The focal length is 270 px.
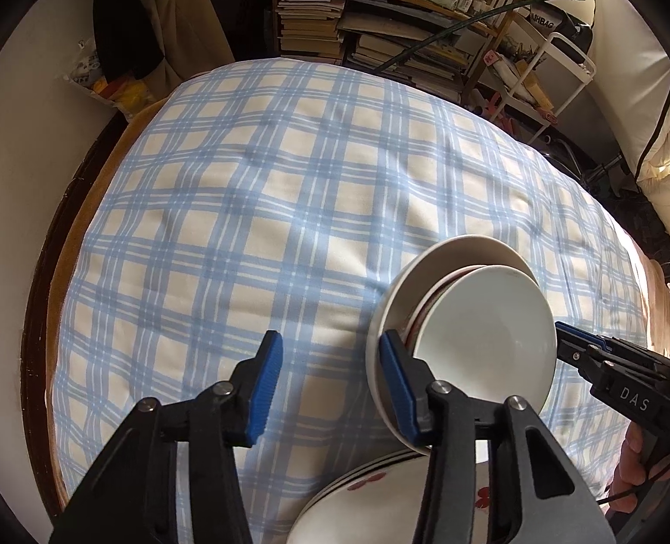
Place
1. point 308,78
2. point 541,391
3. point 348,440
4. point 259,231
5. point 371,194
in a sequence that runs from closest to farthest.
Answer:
point 541,391, point 348,440, point 259,231, point 371,194, point 308,78

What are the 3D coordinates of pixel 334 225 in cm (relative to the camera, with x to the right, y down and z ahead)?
(0.0, -3.4, 19.5)

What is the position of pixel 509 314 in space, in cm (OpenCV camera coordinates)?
(10.3, 2.5, 13.1)

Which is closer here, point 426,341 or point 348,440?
point 426,341

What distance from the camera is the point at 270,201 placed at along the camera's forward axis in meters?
0.194

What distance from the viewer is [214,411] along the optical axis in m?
0.063

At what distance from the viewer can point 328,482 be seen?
14.7cm

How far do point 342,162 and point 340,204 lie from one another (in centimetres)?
4.3

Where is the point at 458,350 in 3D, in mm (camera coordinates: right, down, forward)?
(67, 43, 130)

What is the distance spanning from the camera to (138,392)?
0.499 ft

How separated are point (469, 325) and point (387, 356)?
0.059 m

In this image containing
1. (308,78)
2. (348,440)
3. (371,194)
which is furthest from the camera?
(308,78)

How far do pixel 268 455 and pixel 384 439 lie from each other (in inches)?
3.19

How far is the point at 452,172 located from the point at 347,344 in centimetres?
18.6

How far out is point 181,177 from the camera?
19.9 cm

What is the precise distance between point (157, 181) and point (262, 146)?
0.355 feet

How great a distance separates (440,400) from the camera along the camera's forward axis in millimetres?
70

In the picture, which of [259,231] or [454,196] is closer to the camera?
[259,231]

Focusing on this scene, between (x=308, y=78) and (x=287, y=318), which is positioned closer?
(x=287, y=318)

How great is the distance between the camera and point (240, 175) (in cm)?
19.9

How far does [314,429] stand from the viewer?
153 mm

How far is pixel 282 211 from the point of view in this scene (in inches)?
7.60

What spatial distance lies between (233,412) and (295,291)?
4.35 inches
